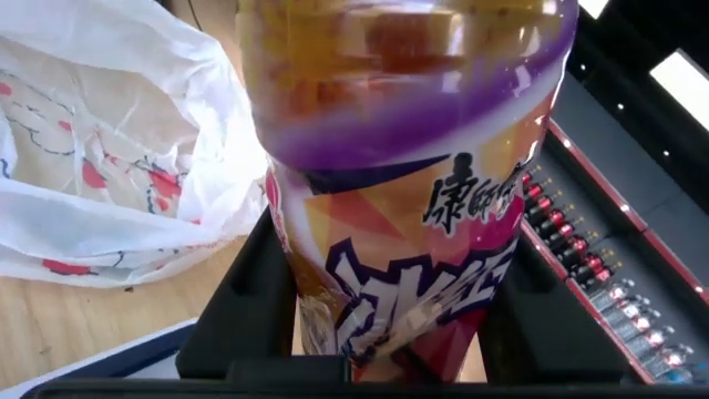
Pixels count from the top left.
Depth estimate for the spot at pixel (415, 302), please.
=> 7.6 centimeters
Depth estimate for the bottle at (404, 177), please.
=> 6.2 centimeters
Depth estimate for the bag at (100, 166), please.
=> 32.0 centimeters
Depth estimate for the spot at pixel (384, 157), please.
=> 6.0 centimeters
